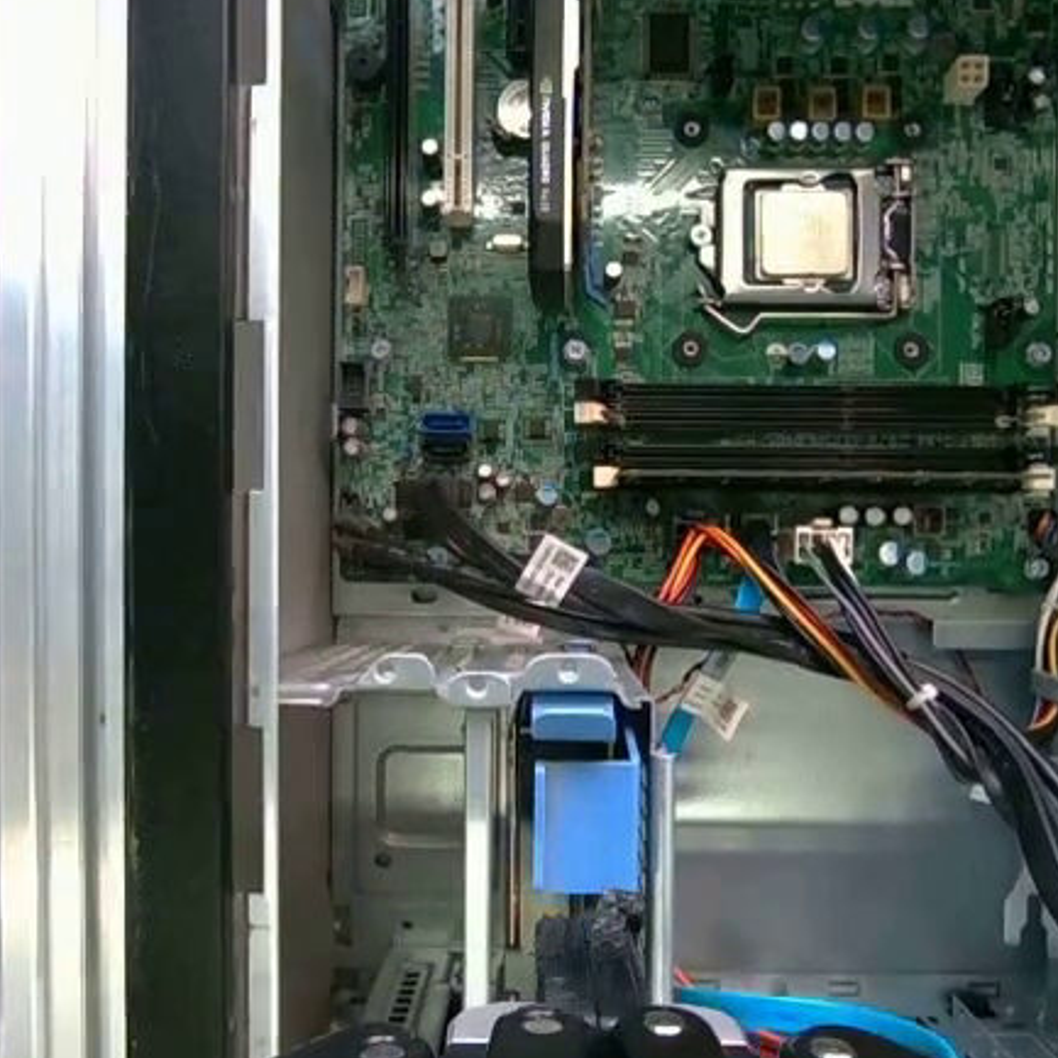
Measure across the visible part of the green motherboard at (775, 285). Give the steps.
True size ≈ 24.2 cm
Edges: (343, 285), (1056, 285)
Size in pixels = 1056 − 343 = 713 px
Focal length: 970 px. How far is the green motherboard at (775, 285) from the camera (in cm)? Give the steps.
Depth = focal length × true size / size in pixels = 970 × 24.2 / 713 = 32.9 cm
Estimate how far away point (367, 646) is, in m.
0.298
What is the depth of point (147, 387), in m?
0.174
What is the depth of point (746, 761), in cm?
34.7
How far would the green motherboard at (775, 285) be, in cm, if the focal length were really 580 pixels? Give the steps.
Depth = focal length × true size / size in pixels = 580 × 24.2 / 713 = 19.7 cm
